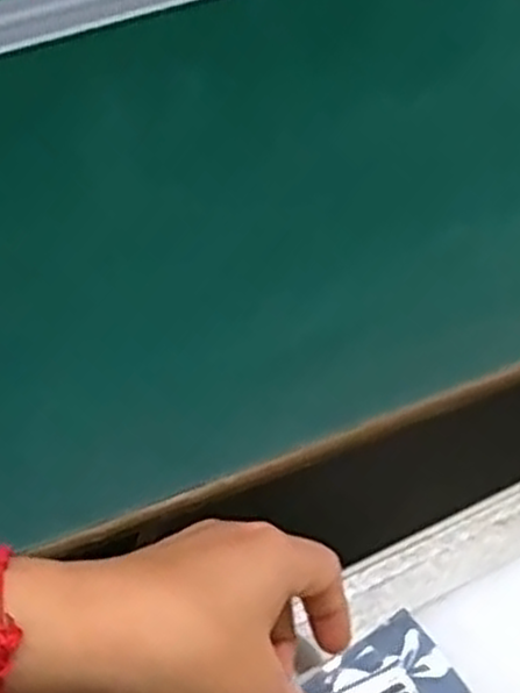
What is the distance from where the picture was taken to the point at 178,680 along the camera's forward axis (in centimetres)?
25.9

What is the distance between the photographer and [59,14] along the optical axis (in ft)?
1.792

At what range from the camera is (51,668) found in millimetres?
247

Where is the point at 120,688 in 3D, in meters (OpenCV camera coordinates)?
(-0.042, 0.105, 0.255)

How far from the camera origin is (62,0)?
552mm

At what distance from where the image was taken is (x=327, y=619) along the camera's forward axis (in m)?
0.342

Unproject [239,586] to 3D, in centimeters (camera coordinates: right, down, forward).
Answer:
(-0.7, 8.0, 28.7)

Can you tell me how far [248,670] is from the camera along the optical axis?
0.272m

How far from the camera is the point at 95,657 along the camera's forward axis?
0.251 meters

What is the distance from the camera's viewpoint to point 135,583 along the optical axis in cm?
26.7

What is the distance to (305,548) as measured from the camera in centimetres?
32.0

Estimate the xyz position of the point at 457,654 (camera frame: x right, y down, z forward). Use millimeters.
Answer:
(80, 126, 355)
